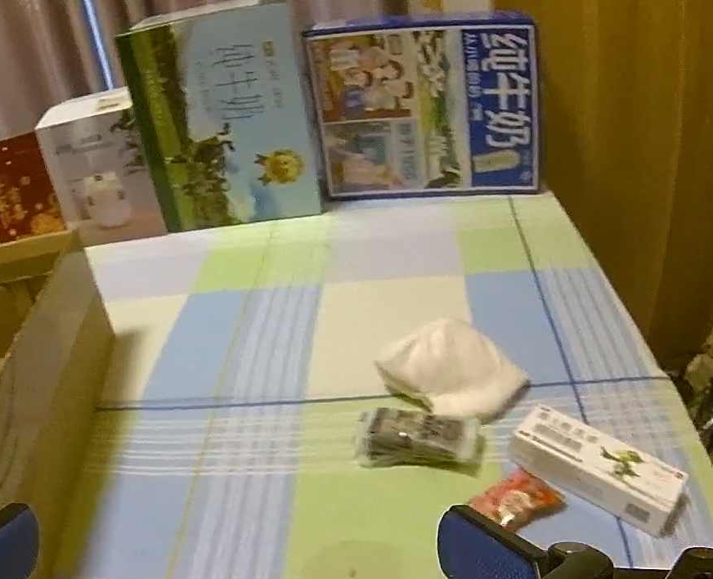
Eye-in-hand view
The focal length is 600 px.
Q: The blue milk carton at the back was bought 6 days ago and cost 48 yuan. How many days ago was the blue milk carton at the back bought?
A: It was bought 6 days ago.
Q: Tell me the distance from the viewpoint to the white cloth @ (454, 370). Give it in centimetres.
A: about 46.2 centimeters
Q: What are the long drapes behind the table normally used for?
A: Covering a window
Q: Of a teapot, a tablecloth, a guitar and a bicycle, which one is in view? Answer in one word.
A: Tablecloth
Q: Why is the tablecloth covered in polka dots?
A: It isn't; it has a checked pattern.
